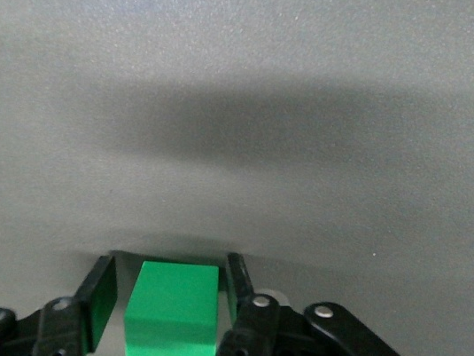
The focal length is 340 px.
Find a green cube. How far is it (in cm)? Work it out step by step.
Location: (173, 305)
Edge pixels: (124, 313), (217, 316)
Size in the image = sqrt((217 - 124)^2 + (316 - 313)^2) = 93 px
Actual size: about 3.4 cm
Distance = focal length * actual size / size in the image = 340 * 3.4 / 93 = 12.4 cm
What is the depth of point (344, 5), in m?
0.117
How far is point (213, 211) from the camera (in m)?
0.144
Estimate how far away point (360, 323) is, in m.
0.101
